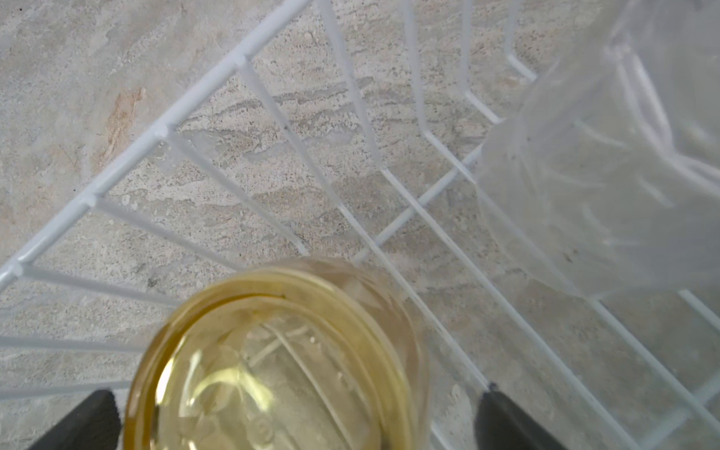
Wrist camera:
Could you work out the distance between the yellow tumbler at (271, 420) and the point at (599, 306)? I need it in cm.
15.5
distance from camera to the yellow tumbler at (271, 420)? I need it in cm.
8.0
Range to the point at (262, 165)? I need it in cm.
20.7
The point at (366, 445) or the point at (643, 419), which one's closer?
point at (366, 445)
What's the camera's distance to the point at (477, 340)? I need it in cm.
18.8
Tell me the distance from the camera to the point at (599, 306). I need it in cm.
18.2
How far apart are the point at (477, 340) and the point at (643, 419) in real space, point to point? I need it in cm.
6.5
